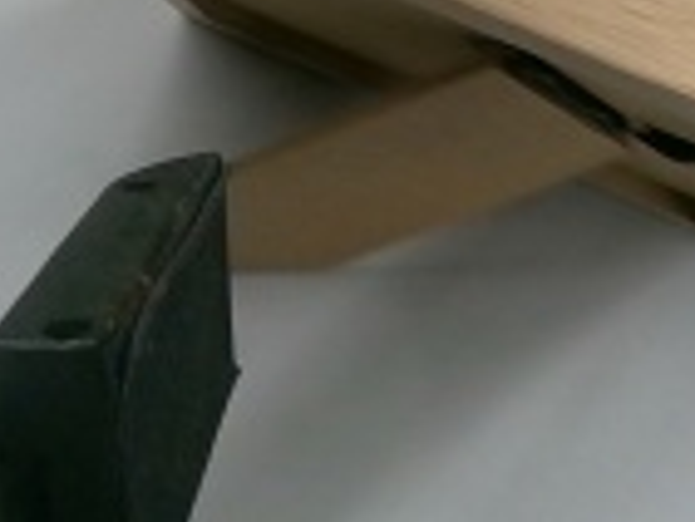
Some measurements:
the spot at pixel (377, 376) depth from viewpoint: 19.8 cm
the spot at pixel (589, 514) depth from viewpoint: 19.3 cm
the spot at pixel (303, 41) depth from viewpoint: 20.7 cm
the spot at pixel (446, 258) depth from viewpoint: 20.8 cm
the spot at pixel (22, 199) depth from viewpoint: 20.3 cm
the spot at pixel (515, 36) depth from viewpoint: 10.2 cm
